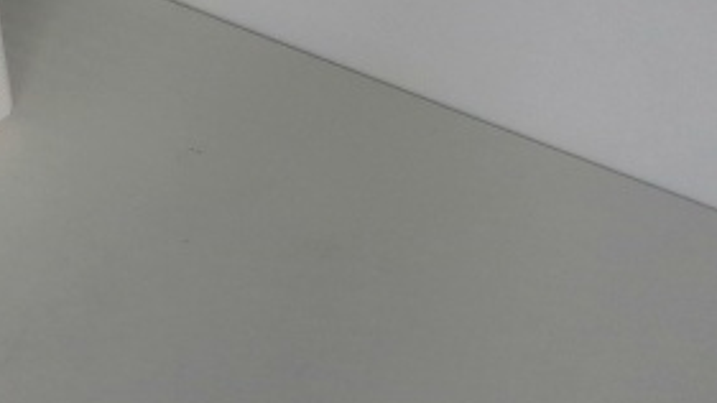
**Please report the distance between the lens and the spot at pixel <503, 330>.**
about 21.6 in

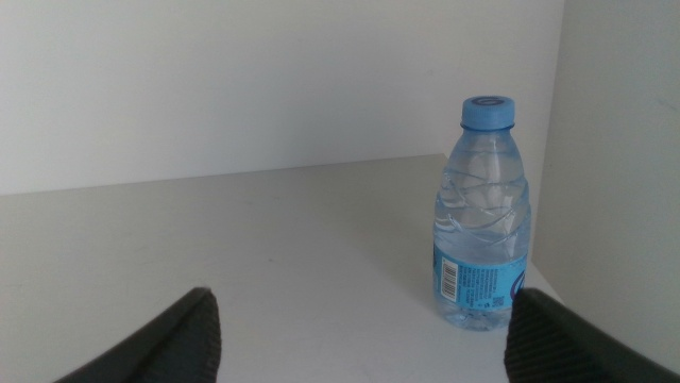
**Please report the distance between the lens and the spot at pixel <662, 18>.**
about 17.4 in

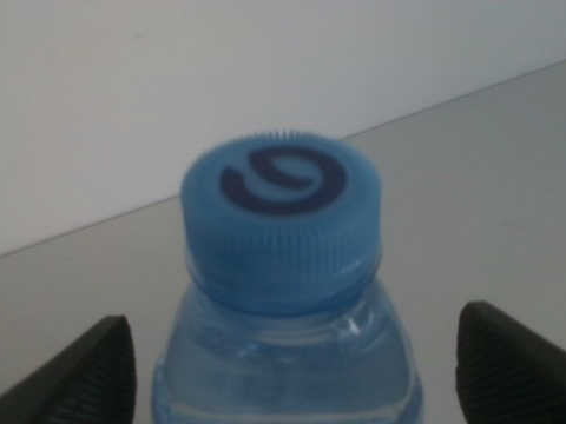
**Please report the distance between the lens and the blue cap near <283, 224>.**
about 13.5 in

